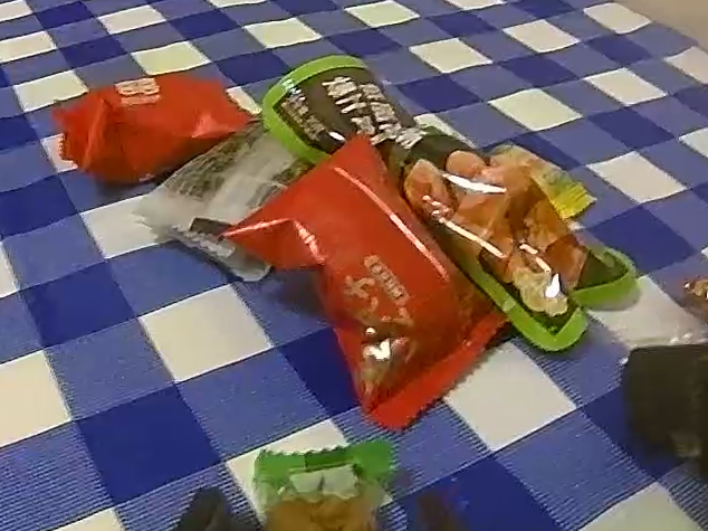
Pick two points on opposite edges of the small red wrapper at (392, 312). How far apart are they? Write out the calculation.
True size ≈ 6.4 cm
Edges: (293, 183), (450, 386)
Apparent size = √((450 - 293)² + (386 - 183)²) = 257 px
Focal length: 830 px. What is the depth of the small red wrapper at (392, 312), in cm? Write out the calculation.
Depth = focal length × true size / apparent size = 830 × 6.4 / 257 = 20.7 cm
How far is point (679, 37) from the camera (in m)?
0.381
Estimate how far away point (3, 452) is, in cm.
18.7
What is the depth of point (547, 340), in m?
0.207
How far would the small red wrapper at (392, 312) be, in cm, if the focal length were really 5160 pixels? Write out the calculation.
Depth = focal length × true size / apparent size = 5160 × 6.4 / 257 = 128.5 cm
